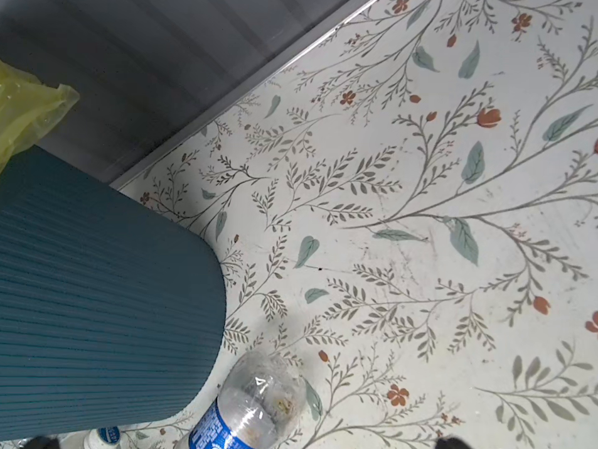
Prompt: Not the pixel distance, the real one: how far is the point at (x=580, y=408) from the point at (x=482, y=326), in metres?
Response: The distance is about 0.062 metres.

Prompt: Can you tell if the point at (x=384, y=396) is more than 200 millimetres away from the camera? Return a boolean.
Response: True

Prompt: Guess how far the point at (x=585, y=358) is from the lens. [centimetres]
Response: It's roughly 26.4 centimetres from the lens.

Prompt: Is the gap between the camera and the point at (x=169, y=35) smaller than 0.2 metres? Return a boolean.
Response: False

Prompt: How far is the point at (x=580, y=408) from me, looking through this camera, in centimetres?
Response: The depth is 25.9 centimetres.

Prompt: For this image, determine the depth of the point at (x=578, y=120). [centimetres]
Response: Around 30.2 centimetres.

